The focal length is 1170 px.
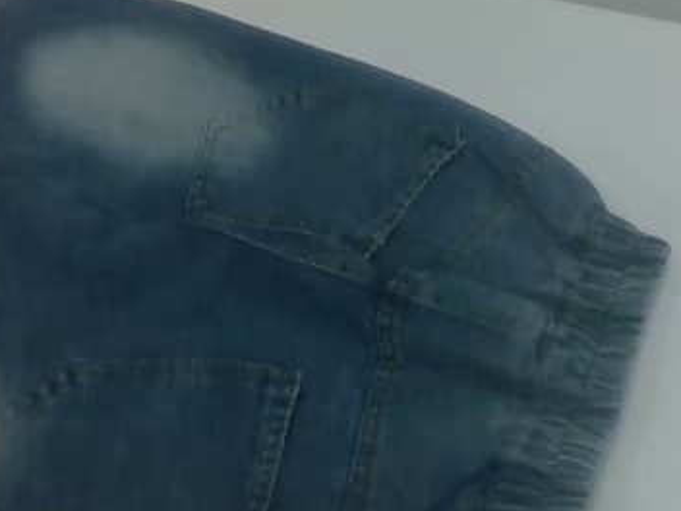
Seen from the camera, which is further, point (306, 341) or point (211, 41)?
point (211, 41)

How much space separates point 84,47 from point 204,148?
0.121 metres

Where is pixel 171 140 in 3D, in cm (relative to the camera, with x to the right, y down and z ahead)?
(-9.0, -6.1, 63.7)

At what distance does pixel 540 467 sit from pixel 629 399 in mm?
85

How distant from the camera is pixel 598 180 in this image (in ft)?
2.149

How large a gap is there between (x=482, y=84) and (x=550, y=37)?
6.4cm

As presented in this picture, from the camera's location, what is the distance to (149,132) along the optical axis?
643 millimetres

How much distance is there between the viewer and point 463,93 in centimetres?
71.0

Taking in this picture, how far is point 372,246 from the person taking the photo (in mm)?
575

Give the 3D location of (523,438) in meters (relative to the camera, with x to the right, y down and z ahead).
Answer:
(0.078, 0.078, 0.495)

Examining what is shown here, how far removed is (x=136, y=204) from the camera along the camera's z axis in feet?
1.956

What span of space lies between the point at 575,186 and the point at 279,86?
17.6 cm

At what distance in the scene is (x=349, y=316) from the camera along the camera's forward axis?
54.2cm

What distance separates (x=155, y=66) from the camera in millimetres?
686

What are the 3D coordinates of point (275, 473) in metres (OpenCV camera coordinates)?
(-0.027, 0.091, 0.487)

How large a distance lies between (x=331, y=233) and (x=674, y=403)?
0.604 feet

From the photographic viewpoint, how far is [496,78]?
0.722 metres

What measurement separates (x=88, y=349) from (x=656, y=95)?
1.225 ft

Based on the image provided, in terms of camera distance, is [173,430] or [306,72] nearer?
[173,430]

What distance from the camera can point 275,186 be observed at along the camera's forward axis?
1.999 feet

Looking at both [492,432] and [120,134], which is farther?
[120,134]
